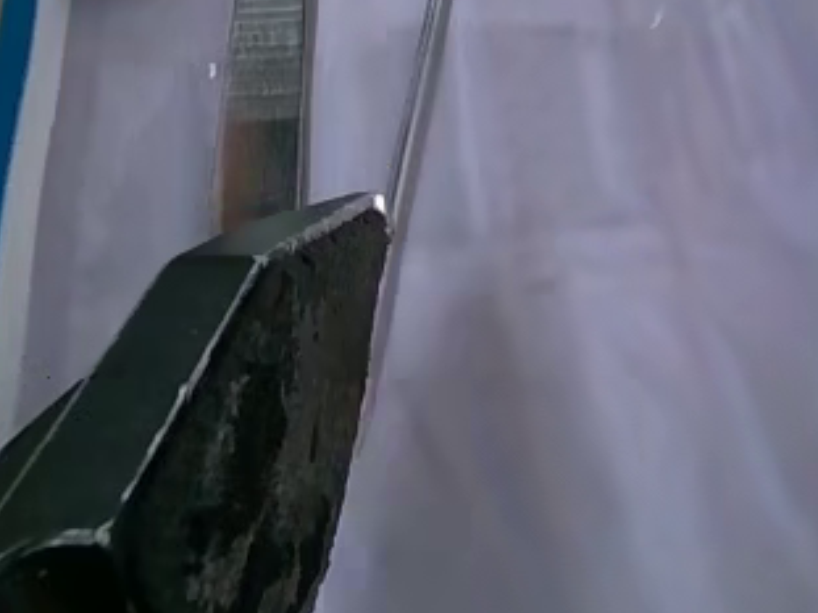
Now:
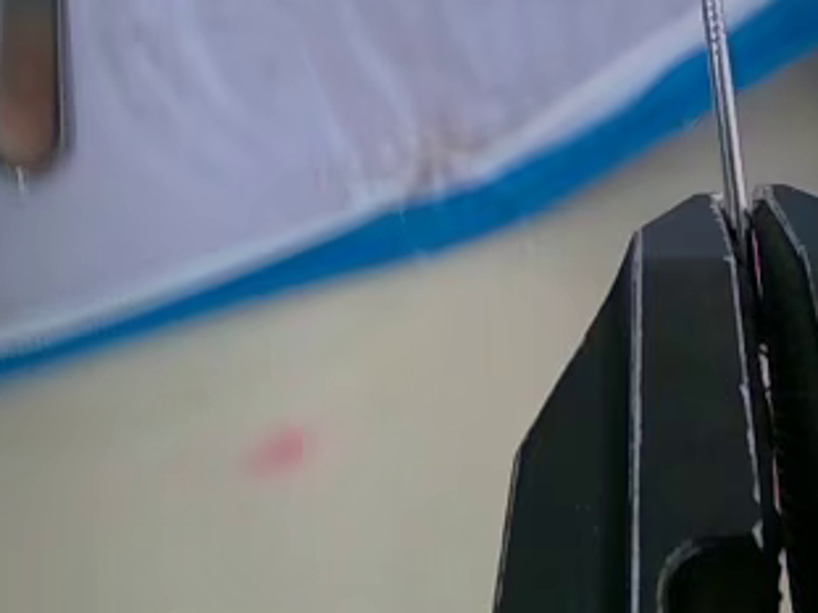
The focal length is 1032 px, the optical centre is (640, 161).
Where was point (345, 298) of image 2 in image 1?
out of view
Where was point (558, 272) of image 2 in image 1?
out of view
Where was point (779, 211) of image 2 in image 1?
on the gripper
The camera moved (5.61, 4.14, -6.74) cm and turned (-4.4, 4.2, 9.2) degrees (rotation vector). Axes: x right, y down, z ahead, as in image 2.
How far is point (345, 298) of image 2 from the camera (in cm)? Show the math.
In image 1: out of view, so can't triangulate
Estimated depth ~ 15.9 cm
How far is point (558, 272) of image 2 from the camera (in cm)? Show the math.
In image 1: out of view, so can't triangulate
Estimated depth ~ 16.5 cm
